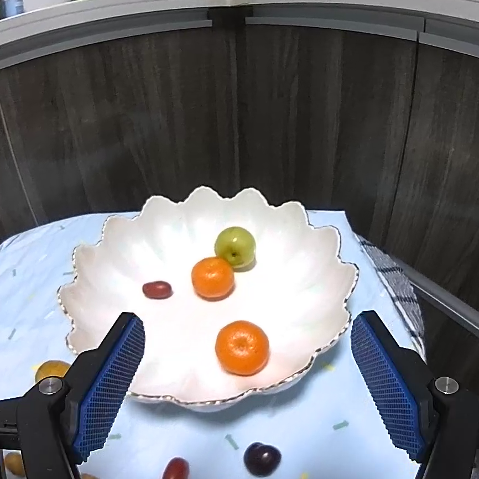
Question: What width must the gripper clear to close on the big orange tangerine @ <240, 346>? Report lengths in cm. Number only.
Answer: 4.5

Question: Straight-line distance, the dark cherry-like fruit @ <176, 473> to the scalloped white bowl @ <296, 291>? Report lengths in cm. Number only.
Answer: 21.9

